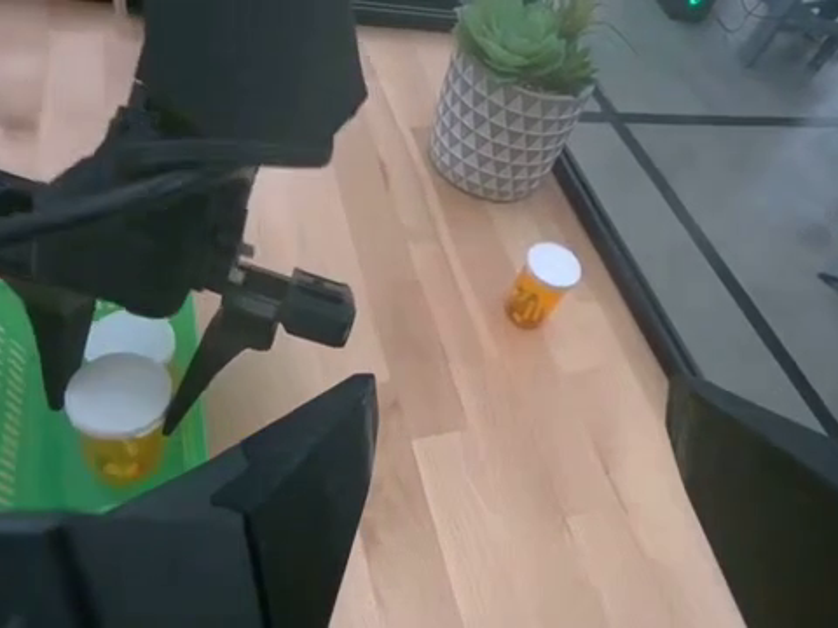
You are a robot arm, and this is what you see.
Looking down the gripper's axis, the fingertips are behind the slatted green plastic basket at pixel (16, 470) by 17 centimetres.
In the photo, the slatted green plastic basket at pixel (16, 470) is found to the left of the gripper.
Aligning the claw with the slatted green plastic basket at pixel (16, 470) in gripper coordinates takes 27 centimetres to the left and 14 centimetres down.
